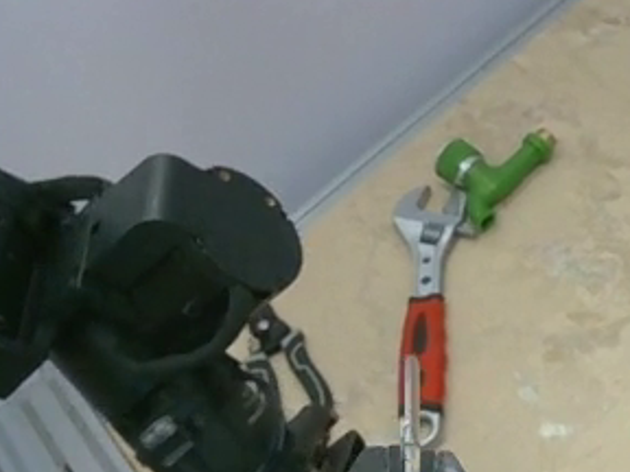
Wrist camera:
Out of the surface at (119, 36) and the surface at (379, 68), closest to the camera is the surface at (119, 36).
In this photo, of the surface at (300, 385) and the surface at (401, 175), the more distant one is the surface at (401, 175).
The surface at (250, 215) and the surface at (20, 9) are 439 mm apart.
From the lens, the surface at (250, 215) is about 373 mm away.
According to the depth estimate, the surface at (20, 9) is 737 mm from the camera.
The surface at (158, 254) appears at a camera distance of 352 mm.
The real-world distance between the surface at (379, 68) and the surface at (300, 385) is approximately 339 mm.
